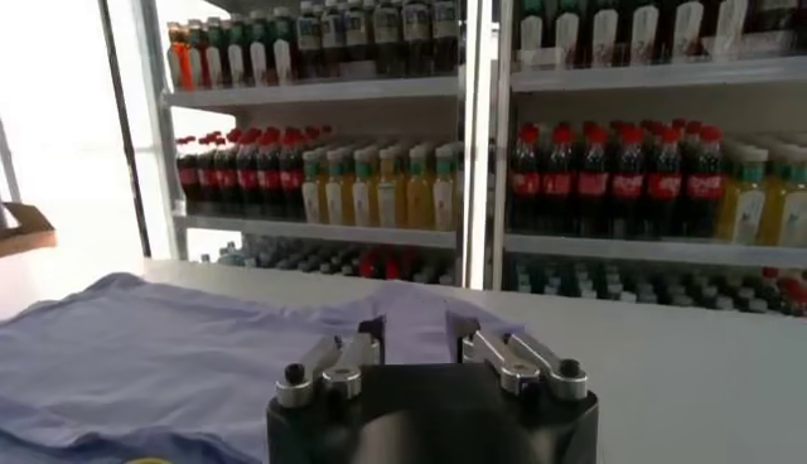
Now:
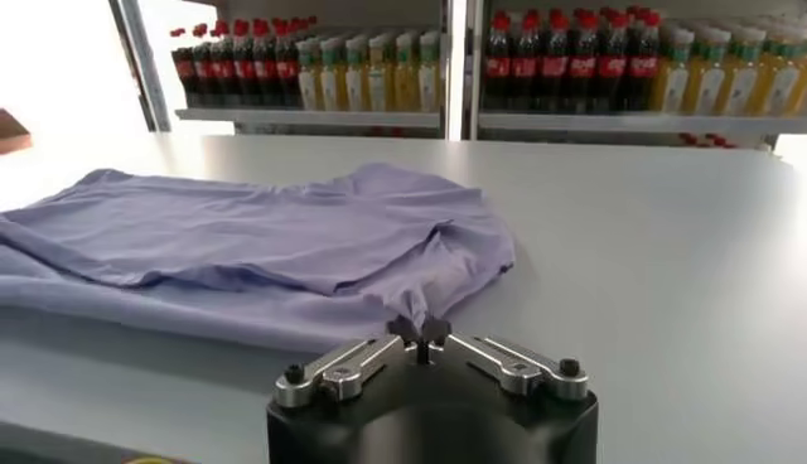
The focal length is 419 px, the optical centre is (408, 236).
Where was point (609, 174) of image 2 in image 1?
[717, 375]
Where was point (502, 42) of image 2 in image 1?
[530, 155]
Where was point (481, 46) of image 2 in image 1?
[505, 158]
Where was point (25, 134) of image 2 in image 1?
[51, 230]
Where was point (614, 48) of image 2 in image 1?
[666, 165]
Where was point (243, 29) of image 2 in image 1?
[254, 138]
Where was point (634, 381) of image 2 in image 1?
out of view
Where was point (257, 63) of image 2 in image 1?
[260, 172]
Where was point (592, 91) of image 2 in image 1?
[640, 213]
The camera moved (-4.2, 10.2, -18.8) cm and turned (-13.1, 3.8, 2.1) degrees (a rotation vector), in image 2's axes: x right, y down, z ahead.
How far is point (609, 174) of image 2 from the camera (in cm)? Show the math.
Match in image 1: (717, 375)
Lens distortion: small
Without the rotation = (717, 375) rotated by (13.1, -3.8, -2.1) degrees = (667, 261)
Disparity in y = 261 - 174 = 87 px
Pixels from centre = 261 - 236 = 25 px
Depth = (focal length * move down - pixels from centre * move ahead) / disparity = (419 * 10.2 - 25 * (-18.8)) / 87 = (4273.8 - (-470)) / 87 = 4743.8 / 87 = 54.5 cm
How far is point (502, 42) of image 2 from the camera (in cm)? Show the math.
Match in image 1: (530, 155)
Lens distortion: small
Without the rotation = (530, 155) rotated by (13.1, -3.8, -2.1) degrees = (503, 47)
Disparity in y = 47 - 42 = 5 px, too small to triangulate
Depth by eye ≈ 106.1 cm
